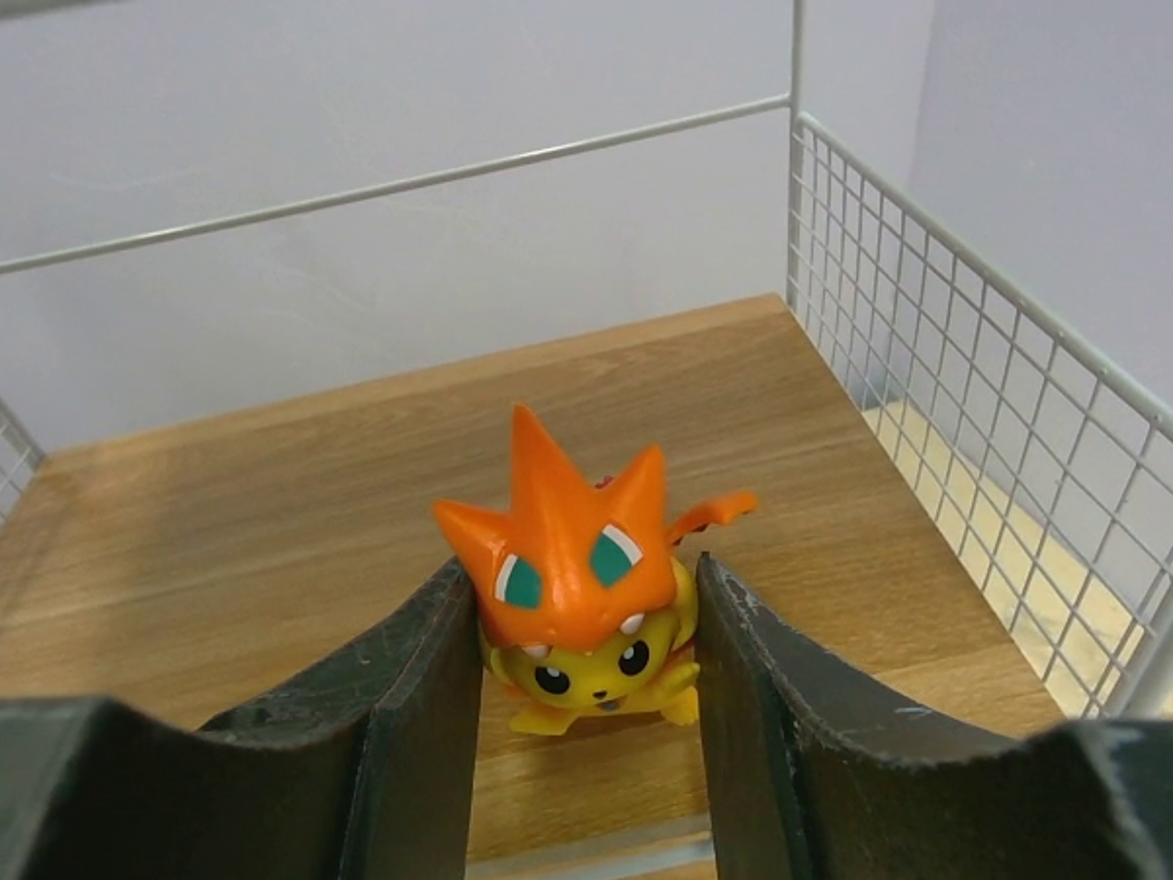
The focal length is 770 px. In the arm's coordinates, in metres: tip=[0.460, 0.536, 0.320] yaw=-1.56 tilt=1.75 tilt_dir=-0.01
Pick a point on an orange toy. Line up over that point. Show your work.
Orange toy: pixel (564, 558)
Going straight down, the gripper lands at: (590, 573)
Offset right in the picture ≈ -0.001 m
Offset up in the picture ≈ -0.018 m
Picture right, in the arm's axes = (cos(yaw), sin(yaw)) = (cos(-1.56), sin(-1.56)) = (0.011, -1.000)
Picture up, in the arm's axes = (-sin(yaw), cos(yaw)) = (1.000, 0.011)
Move = offset right × picture right + offset up × picture up = -0.001 × (0.011, -1.000) + (-0.018) × (1.000, 0.011) = (-0.018, 0.001) m
Goal = tip + move = (0.460, 0.536) + (-0.018, 0.001) = (0.442, 0.537) m
Length of the move = √((-0.018)² + 0.001²) = 0.018 m
Already lined up (within 0.02 m)? 0.018 < 0.02, so yes
